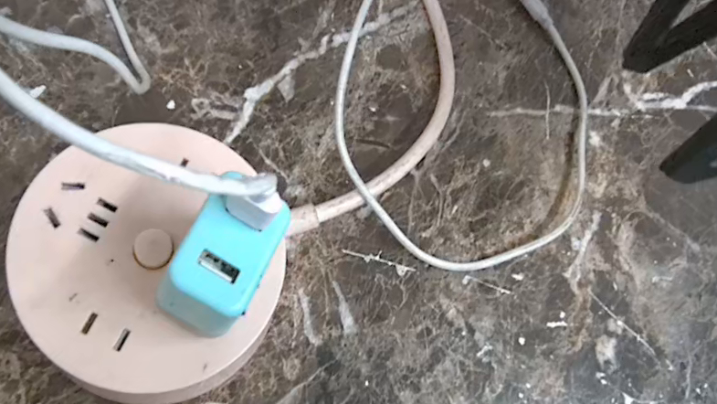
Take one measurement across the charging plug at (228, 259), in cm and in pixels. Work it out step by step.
Real size: about 2.5 cm
Edges: (185, 236), (262, 277)
Size in the image = sqrt((262 - 185)^2 + (277 - 236)^2) = 87 px
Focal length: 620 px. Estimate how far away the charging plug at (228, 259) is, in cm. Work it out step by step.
Distance = focal length * real size / size in the image = 620 * 2.5 / 87 = 17.8 cm
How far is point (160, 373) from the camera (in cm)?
21.8
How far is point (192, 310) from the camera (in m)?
0.192
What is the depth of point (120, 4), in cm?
29.3
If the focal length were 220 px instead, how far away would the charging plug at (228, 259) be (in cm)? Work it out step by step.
Distance = focal length * real size / size in the image = 220 * 2.5 / 87 = 6.3 cm
